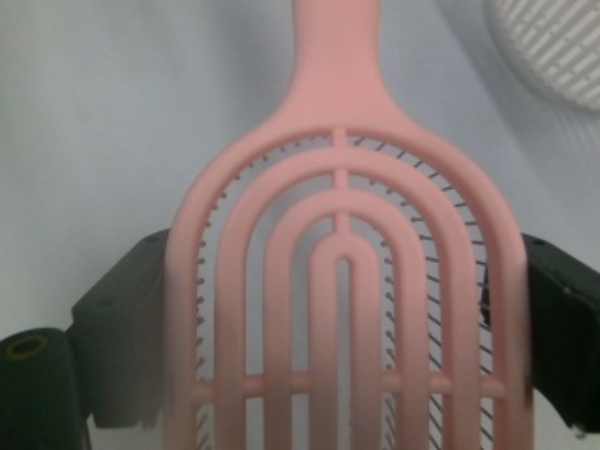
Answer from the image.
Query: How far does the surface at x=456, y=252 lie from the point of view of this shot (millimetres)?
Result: 71 mm
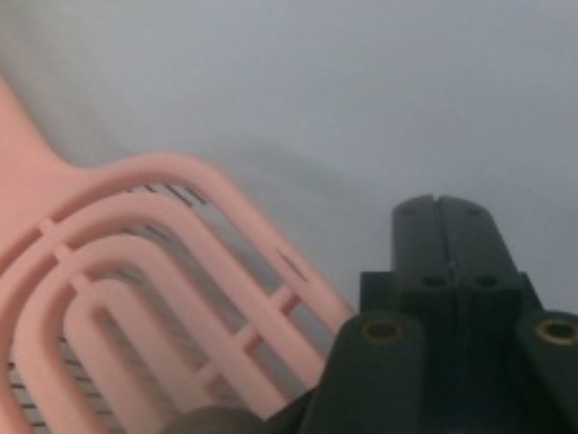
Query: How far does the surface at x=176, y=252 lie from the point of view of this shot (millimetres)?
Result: 101 mm
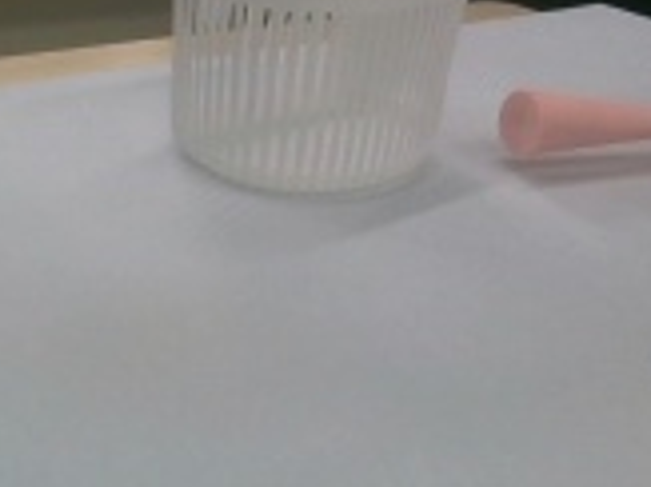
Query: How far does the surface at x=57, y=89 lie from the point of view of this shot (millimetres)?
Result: 430 mm
